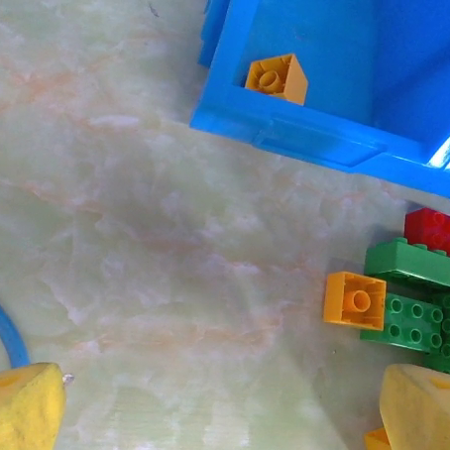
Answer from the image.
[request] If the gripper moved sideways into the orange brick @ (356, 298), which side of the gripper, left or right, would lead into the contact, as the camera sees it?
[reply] right
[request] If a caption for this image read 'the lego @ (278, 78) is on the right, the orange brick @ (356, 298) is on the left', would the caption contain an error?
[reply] yes
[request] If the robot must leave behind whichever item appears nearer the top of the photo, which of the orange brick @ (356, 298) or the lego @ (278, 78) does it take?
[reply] the orange brick
